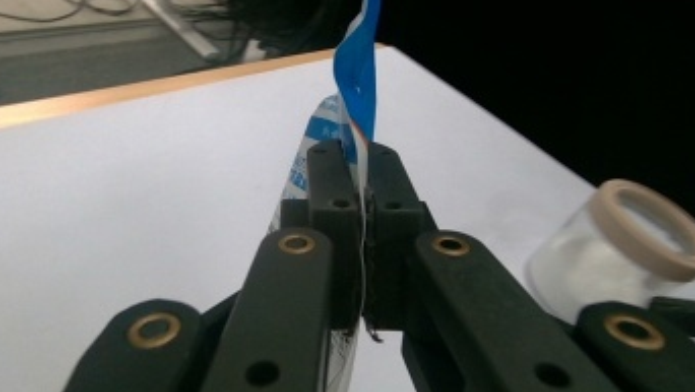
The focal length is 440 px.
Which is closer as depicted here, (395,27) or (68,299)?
(68,299)

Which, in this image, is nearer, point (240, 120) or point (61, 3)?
point (240, 120)

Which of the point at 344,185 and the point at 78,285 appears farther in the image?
the point at 78,285

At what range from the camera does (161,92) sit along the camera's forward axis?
1.232 ft

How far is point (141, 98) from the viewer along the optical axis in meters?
0.361

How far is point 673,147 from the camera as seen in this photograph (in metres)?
1.115

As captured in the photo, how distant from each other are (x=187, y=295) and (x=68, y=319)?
61 millimetres

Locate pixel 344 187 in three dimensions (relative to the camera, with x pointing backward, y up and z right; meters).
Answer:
(-0.096, 0.002, -0.001)

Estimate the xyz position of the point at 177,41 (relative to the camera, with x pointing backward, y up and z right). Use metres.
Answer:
(-1.715, 0.620, -0.682)

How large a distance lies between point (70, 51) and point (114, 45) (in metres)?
0.162

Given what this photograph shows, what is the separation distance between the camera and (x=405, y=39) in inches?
61.07

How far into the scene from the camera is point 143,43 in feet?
5.293

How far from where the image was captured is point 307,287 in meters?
0.067

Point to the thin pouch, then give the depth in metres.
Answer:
[356, 68], 0.117 metres

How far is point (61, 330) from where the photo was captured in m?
0.212

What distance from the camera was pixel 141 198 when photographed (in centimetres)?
28.6

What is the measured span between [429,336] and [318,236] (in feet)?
0.085

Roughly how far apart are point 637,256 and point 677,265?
21mm
